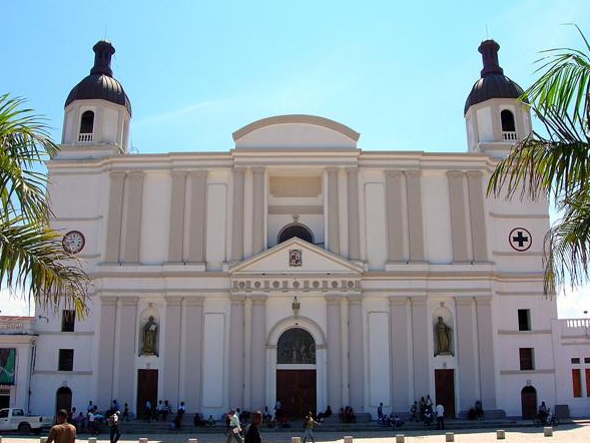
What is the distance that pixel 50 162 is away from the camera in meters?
37.3

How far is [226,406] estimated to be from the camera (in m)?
33.2

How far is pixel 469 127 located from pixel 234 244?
1640 centimetres

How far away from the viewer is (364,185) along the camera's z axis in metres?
36.4

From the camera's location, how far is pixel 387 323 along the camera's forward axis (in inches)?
1346

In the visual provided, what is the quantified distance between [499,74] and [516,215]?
357 inches

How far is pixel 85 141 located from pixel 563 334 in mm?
28131

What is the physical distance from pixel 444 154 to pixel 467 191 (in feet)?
7.74

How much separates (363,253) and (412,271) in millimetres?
2673

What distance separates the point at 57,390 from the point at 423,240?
66.2 feet

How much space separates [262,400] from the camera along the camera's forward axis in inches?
1299

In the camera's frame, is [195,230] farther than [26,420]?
Yes

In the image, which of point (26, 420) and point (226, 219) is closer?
point (26, 420)

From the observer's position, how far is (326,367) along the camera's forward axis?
3359 centimetres

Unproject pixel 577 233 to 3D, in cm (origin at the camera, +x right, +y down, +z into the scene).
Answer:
(391, 16, 936)

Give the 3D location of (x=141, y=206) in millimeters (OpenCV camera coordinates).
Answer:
(-8182, -776, 36329)

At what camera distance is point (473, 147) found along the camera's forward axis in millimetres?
40331

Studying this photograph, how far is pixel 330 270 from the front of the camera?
112 feet

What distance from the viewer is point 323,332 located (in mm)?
33965

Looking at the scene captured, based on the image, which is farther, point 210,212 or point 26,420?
point 210,212

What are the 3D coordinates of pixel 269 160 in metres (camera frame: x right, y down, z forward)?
(-1.33, -3.22, 36.13)
